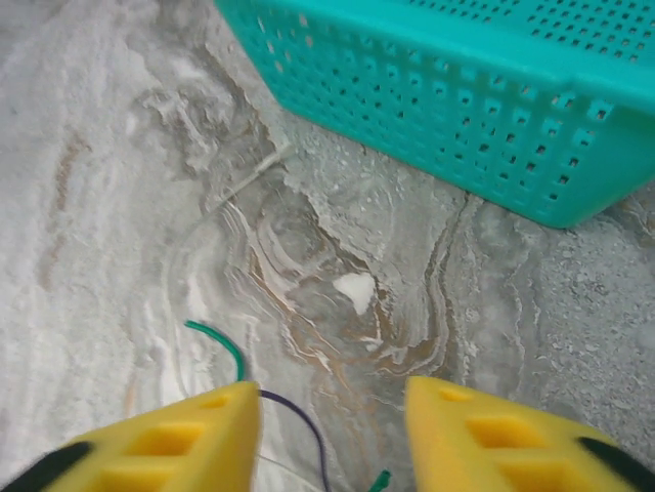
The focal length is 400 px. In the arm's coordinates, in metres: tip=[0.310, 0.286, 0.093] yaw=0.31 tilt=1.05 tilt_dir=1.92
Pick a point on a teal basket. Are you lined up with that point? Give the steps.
Teal basket: pixel (519, 101)
Going straight down, the gripper lands at: (349, 447)
Error right in the picture ≈ 0.066 m
Error up in the picture ≈ 0.091 m
Picture right, in the arm's axes = (cos(yaw), sin(yaw)) = (cos(0.31), sin(0.31)) = (0.952, 0.305)
Picture up, in the arm's axes = (-sin(yaw), cos(yaw)) = (-0.305, 0.952)
Move = error right × picture right + error up × picture up = 0.066 × (0.952, 0.305) + 0.091 × (-0.305, 0.952) = (0.035, 0.107) m
Goal = tip + move = (0.310, 0.286) + (0.035, 0.107) = (0.345, 0.393) m
Length of the move = √(0.035² + 0.107²) = 0.113 m
Lined up (within 0.02 m)? 0.113 ≥ 0.02, so no
